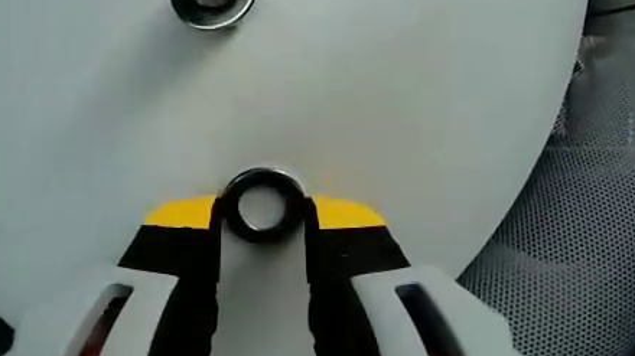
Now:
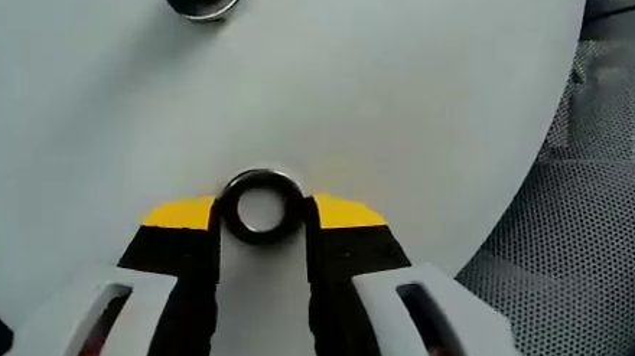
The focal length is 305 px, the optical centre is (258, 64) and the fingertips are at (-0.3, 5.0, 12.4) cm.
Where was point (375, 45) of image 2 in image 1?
[386, 49]
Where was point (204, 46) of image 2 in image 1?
[212, 53]
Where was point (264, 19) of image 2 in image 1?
[274, 24]
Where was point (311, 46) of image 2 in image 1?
[322, 52]
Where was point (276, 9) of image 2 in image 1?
[285, 13]
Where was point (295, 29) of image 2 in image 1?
[306, 35]
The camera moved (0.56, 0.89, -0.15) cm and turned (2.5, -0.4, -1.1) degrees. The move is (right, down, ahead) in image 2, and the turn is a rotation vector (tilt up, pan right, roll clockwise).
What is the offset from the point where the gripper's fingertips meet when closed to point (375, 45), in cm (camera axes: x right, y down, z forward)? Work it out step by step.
Match in image 1: (386, 49)
Lens distortion: small
Without the rotation = (386, 49) rotated by (-2.5, 0.4, 1.1) degrees = (389, 65)
Parallax in y = 65 - 45 = 20 px
Pixels from centre = 65 - 64 = 1 px
Depth = (focal length * move down - pixels from centre * move ahead) / parallax = (305 * 0.89 - 1 * (-0.15)) / 20 = (271.45 - (-0.15)) / 20 = 271.6 / 20 = 13.6 cm
Right of the camera ≈ 5.5 cm
Down from the camera ≈ -0.9 cm
From the fingertips = (right, down, depth) - fingertips = (5.5, -0.9, 13.6) - (-0.3, 5.0, 12.4) = (5.8, -5.9, 1.2) cm
Between the fingers? no
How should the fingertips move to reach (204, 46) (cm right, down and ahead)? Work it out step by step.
Match in image 1: (212, 53)
Lens distortion: small
Without the rotation = (212, 53) rotated by (-2.5, 0.4, 1.1) degrees = (214, 65)
Parallax in y = 65 - 46 = 19 px
Pixels from centre = 65 - 64 = 1 px
Depth = (focal length * move down - pixels from centre * move ahead) / parallax = (305 * 0.89 - 1 * (-0.15)) / 19 = (271.45 - (-0.15)) / 19 = 271.6 / 19 = 14.3 cm
Right of the camera = (x - centre x) * depth / focal length = (204 - 258) * 14.3 / 305 = -2.5 cm
Down from the camera = (y - centre y) * depth / focal length = (46 - 64) * 14.3 / 305 = -0.8 cm
From the fingertips = (right, down, depth) - fingertips = (-2.5, -0.8, 14.3) - (-0.3, 5.0, 12.4) = (-2.2, -5.8, 1.9) cm
Between the fingers? no
